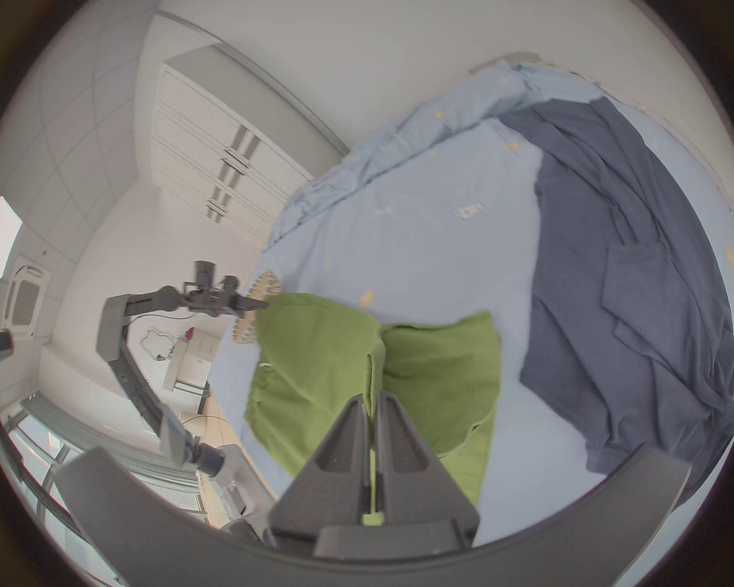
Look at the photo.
Can you estimate how far the spot at column 266, row 166 is from the spot at column 385, row 290?
A) 0.84 m
B) 1.51 m
Answer: B
Give the depth of the spot at column 266, row 166 relative to the camera.
A) 0.71 m
B) 3.63 m
C) 1.22 m
D) 2.11 m
Answer: C
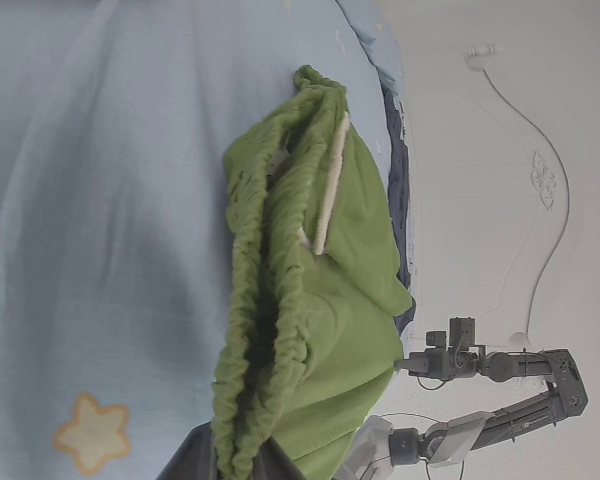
Can you estimate how far the spot at column 81, row 155 is from the spot at column 372, row 475?
A) 0.43 m
B) 0.95 m
C) 0.64 m
D) 0.29 m
Answer: C
Give the depth of the spot at column 81, row 155 relative to the camera.
A) 0.13 m
B) 0.08 m
C) 0.22 m
Answer: B
